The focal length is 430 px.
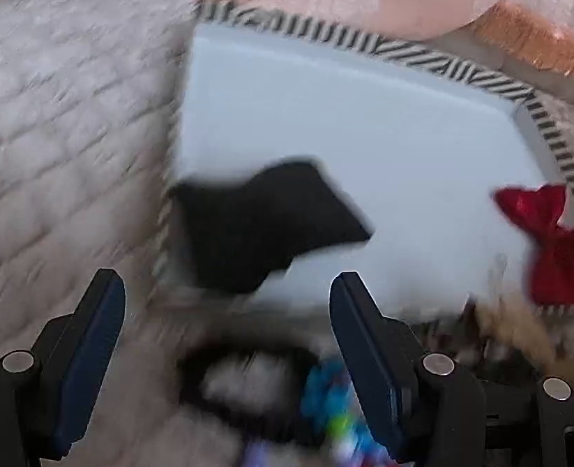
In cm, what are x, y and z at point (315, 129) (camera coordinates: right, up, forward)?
(2.0, 6.8, 27.9)

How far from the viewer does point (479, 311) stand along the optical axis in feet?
0.59

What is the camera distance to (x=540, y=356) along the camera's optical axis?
170 mm

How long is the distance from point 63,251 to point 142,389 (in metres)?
0.08

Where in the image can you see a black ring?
(238,384)

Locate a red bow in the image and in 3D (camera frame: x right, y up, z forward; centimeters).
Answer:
(555,246), at (19.8, -1.5, 27.2)

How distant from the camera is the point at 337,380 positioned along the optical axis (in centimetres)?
16.9

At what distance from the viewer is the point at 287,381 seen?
18.7 centimetres

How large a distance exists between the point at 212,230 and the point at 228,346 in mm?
52

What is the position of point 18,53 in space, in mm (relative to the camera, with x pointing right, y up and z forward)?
(-193, 128, 247)

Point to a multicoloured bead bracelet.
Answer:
(342, 419)

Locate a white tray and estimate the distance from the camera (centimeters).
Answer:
(370,112), 30.9 centimeters

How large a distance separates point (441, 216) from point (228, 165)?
5.59 inches

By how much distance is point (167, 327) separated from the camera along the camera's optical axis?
185 mm

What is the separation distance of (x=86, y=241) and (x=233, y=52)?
185 millimetres

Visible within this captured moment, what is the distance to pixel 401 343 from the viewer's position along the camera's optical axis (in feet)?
0.30

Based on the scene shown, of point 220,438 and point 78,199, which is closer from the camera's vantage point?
point 220,438

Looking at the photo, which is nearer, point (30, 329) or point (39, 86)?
point (30, 329)

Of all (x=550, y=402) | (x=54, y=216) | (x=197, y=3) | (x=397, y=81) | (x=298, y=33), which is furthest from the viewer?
(x=397, y=81)

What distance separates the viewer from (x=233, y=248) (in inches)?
6.57

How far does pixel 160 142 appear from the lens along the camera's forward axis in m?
0.24
